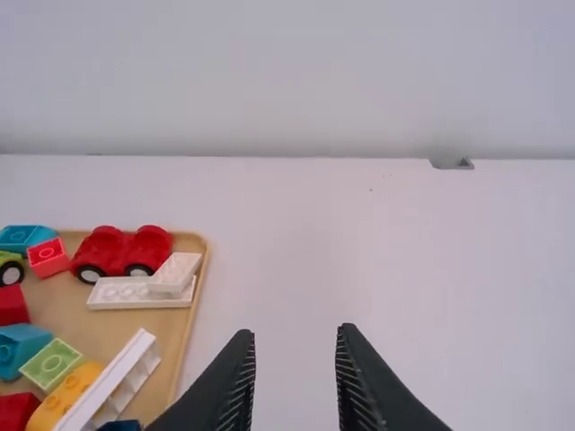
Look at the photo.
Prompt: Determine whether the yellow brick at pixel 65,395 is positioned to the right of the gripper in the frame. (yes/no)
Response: no

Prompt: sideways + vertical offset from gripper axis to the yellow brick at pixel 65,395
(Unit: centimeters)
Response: 16.9 cm to the left; 15.5 cm down

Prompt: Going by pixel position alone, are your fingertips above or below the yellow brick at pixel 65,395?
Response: above

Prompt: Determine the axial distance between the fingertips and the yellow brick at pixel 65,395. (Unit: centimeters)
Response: about 10.1 cm

